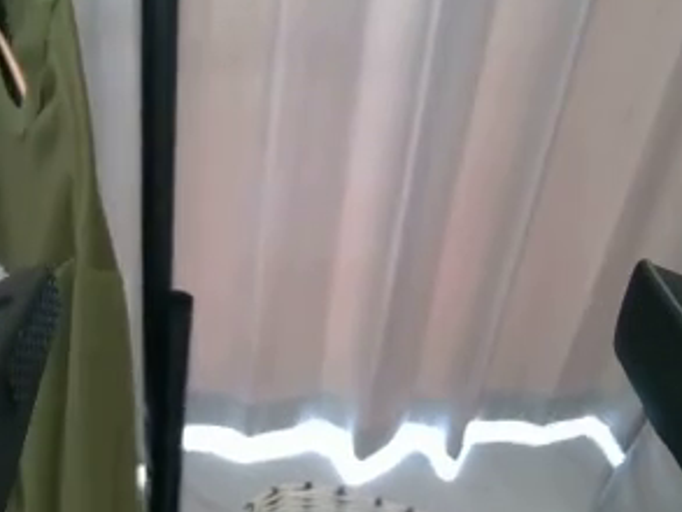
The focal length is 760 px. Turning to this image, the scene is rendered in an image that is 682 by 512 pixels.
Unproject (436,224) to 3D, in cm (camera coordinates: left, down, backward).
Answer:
(-16.0, -5.2, -130.2)

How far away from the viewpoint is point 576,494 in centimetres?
154.5

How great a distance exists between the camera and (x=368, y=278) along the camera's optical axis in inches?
53.75

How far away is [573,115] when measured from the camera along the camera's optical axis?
122.8 centimetres

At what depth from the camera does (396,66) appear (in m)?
1.14

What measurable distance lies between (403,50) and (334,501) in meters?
0.67

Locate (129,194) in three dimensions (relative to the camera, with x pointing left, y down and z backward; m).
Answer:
(0.316, -0.092, -1.104)

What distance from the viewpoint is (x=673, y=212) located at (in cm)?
136.4

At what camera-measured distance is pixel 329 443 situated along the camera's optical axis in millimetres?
1518

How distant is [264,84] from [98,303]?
2.821 ft

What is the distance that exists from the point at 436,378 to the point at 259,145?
0.63 m

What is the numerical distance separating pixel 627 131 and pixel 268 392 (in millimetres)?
803

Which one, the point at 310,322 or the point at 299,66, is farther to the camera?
the point at 310,322

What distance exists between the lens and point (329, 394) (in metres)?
1.52

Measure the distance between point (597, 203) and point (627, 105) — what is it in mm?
178

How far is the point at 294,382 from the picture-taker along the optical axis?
1.49 metres

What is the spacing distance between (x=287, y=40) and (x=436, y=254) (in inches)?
18.28

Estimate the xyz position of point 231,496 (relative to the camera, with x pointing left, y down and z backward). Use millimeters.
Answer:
(202, 444, -1347)

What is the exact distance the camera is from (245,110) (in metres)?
1.14
